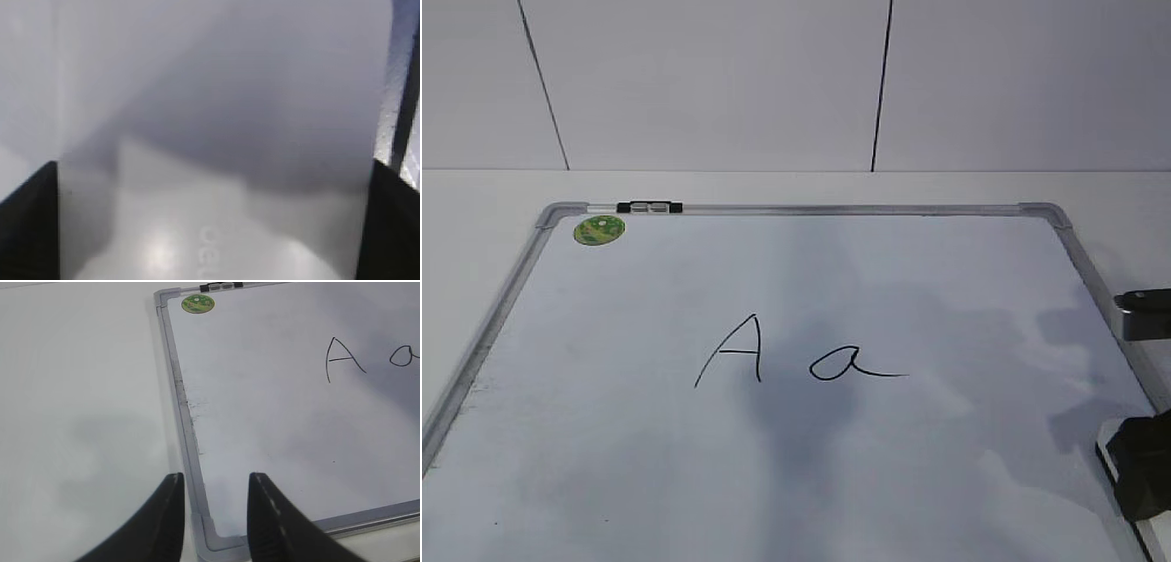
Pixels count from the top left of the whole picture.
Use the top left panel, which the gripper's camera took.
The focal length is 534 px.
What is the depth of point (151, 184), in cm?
10.4
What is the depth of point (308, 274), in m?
0.110
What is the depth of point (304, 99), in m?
0.102
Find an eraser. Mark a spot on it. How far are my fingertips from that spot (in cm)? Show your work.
Where the fingertips would meet: at (209, 192), depth: about 12.1 cm
Eraser: at (223, 89), depth: about 10.1 cm
Ahead = object depth - fingertip depth = 10.1 - 12.1 = -2.0 cm
Right of the fingertips: about 0.3 cm
Down from the fingertips: about -2.4 cm
Total distance = sqrt(ahead^2 + right^2 + down^2) = sqrt((-2.0)^2 + 0.3^2 + (-2.4)^2) = 3.1 cm
